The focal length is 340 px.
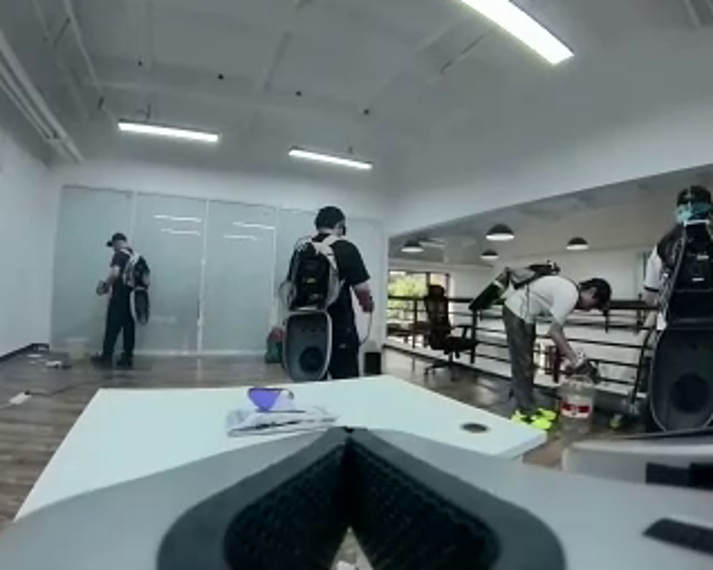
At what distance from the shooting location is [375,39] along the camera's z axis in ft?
10.10

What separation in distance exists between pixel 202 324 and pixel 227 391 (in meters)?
4.28

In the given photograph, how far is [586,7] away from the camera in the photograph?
2.16 meters

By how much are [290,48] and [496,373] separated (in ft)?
15.12

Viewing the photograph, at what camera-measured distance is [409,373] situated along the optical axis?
4.36 meters

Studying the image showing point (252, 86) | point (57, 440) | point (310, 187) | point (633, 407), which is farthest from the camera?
point (310, 187)

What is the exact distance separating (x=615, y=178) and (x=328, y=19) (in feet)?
10.51

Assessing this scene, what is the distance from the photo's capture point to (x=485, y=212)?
4.21 m

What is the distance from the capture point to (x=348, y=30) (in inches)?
115.92

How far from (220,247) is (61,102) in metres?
3.09

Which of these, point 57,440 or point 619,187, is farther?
point 619,187

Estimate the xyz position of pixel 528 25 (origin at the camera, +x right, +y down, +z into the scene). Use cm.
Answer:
(114.2, -167.1, 173.9)

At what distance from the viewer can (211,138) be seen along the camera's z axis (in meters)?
3.63

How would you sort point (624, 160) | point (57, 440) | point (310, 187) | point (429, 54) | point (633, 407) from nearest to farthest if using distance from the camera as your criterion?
1. point (57, 440)
2. point (633, 407)
3. point (624, 160)
4. point (429, 54)
5. point (310, 187)

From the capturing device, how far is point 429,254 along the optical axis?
6397mm

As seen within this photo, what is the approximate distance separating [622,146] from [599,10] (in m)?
1.29

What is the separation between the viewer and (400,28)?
2961 millimetres

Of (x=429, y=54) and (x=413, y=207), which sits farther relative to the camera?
(x=413, y=207)

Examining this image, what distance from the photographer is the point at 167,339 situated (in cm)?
445.1

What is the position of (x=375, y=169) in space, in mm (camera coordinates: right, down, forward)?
(365, -2149, 6070)

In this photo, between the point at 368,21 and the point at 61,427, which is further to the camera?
the point at 368,21

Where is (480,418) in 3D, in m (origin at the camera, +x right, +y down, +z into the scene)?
(0.294, 0.316, 0.753)

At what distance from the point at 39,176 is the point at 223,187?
2652 mm
